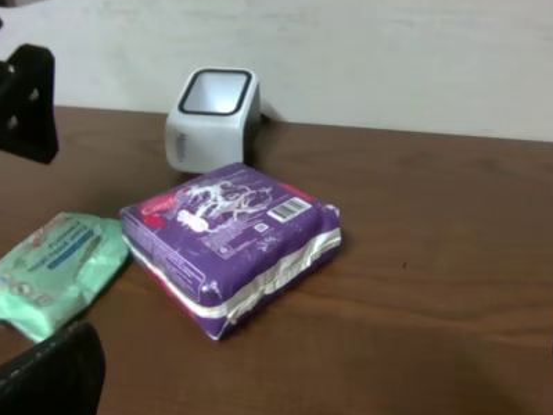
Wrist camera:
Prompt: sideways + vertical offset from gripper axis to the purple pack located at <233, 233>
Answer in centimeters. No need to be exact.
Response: The gripper should go 6 cm left and 9 cm down.

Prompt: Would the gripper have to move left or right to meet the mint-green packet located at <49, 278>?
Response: The answer is left.

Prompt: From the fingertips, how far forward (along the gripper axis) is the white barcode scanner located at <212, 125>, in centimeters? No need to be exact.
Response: I'd say 38 cm.

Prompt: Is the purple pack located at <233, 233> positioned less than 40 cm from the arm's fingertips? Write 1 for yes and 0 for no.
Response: 1

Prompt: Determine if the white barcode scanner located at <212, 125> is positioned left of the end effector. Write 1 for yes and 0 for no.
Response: 1

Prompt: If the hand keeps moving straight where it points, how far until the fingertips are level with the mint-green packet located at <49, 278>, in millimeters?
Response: 185 mm from the fingertips.

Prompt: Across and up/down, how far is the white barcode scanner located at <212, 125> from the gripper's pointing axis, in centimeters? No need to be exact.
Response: Go 11 cm left and 6 cm down.

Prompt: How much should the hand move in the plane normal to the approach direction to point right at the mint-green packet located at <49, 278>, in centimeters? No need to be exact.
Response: Shift 19 cm left and 12 cm down.

